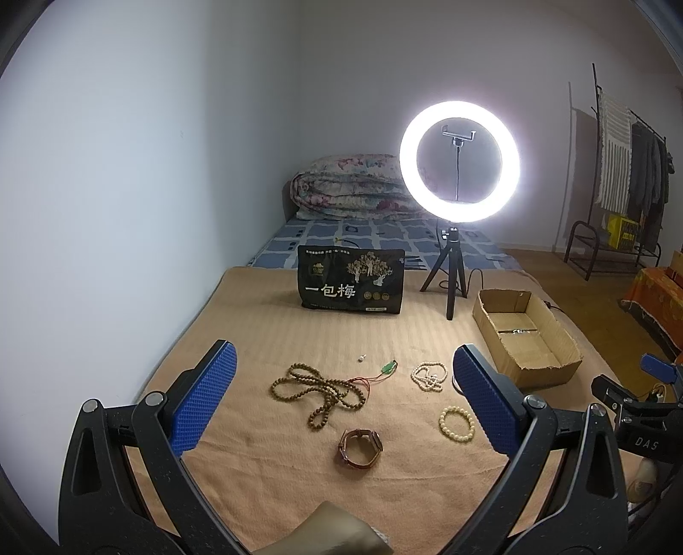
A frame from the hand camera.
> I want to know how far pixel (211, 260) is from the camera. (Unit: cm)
65.7 centimeters.
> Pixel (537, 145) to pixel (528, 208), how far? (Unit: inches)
20.8 inches.
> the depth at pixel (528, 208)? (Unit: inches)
66.5 inches.
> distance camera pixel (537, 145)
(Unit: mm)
1449 millimeters.
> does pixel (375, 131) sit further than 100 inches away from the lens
No.
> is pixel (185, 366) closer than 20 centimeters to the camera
No.
